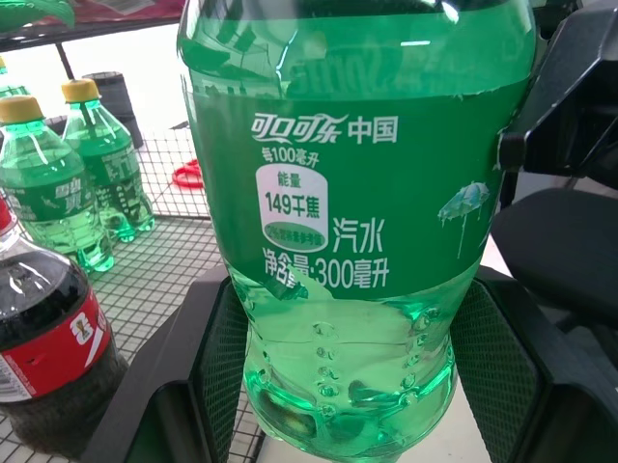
distance from the surface at (371, 358) to the surface at (197, 124) is roughly 0.05 m
The surface at (357, 260) lies at roughly 0.06 m from the camera.
The distance from the camera to the surface at (484, 136) is 0.05 m.
The estimated depth of the surface at (512, 115) from the camera is 0.06 m.
The segment joining the surface at (357, 260) and the surface at (512, 115) has a length of 0.03 m.
The distance between the lens and the surface at (421, 281) is 0.06 m.
In this image, the depth of the surface at (197, 124) is roughly 0.06 m.
From the lens, the surface at (305, 272) is about 0.06 m away.
